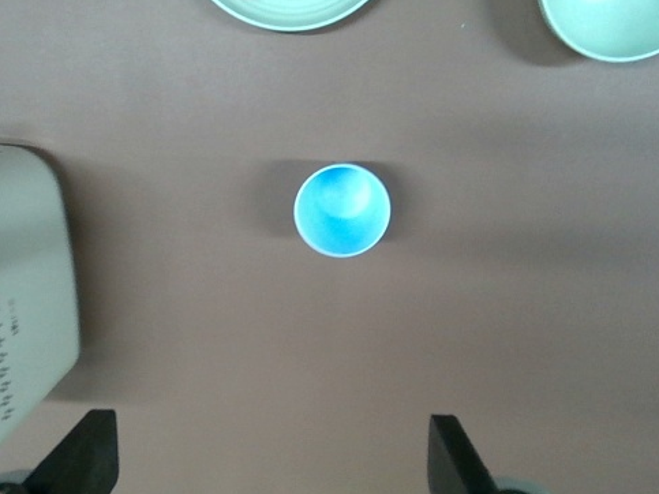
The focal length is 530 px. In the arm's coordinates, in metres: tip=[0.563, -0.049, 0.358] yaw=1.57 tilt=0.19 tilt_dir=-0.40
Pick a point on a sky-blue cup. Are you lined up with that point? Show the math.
Sky-blue cup: pixel (344, 202)
Where the gripper would land: (323, 212)
Offset right in the image ≈ 0.020 m
Offset up in the image ≈ 0.008 m
Image right, in the arm's axes = (cos(yaw), sin(yaw)) = (cos(1.57), sin(1.57)) = (0.001, 1.000)
Image up, in the arm's axes = (-sin(yaw), cos(yaw)) = (-1.000, 0.001)
Move = offset right × image right + offset up × image up = 0.020 × (0.001, 1.000) + 0.008 × (-1.000, 0.001) = (-0.008, 0.020) m
Target = tip + move = (0.563, -0.049) + (-0.008, 0.020) = (0.555, -0.029) m
Distance to move = √((-0.008)² + 0.020²) = 0.022 m
Lined up (within 0.02 m)? 0.022 ≥ 0.02, so no
